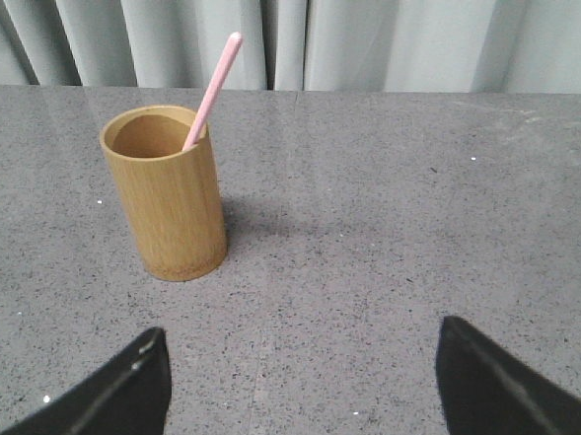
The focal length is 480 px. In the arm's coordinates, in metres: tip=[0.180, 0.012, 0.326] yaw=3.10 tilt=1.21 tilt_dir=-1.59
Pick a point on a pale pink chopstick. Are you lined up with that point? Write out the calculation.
Pale pink chopstick: pixel (234, 43)
Where the gripper would land, going straight down: below the image
Gap right in the image ~ -0.042 m
Gap up in the image ~ 0.220 m
Image right, in the arm's axes = (cos(yaw), sin(yaw)) = (cos(3.10), sin(3.10)) = (-0.999, 0.042)
Image up, in the arm's axes = (-sin(yaw), cos(yaw)) = (-0.042, -0.999)
Move = gap right * image right + gap up * image up = -0.042 * (-0.999, 0.042) + 0.220 * (-0.042, -0.999) = (0.033, -0.222) m
Target = tip + move = (0.180, 0.012) + (0.033, -0.222) = (0.213, -0.210) m
Length of the move = sqrt(0.033**2 + (-0.222)**2) = 0.224 m
Lined up (within 0.02 m)? 0.224 >= 0.02, so no
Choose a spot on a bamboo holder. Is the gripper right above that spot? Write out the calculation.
Bamboo holder: pixel (168, 187)
Where the gripper would land, going straight down: below the image
Gap right in the image ~ -0.106 m
Gap up in the image ~ 0.217 m
Image right, in the arm's axes = (cos(yaw), sin(yaw)) = (cos(3.10), sin(3.10)) = (-0.999, 0.042)
Image up, in the arm's axes = (-sin(yaw), cos(yaw)) = (-0.042, -0.999)
Move = gap right * image right + gap up * image up = -0.106 * (-0.999, 0.042) + 0.217 * (-0.042, -0.999) = (0.097, -0.221) m
Target = tip + move = (0.180, 0.012) + (0.097, -0.221) = (0.277, -0.209) m
Length of the move = sqrt(0.097**2 + (-0.221)**2) = 0.241 m
Lined up (within 0.02 m)? 0.241 >= 0.02, so no
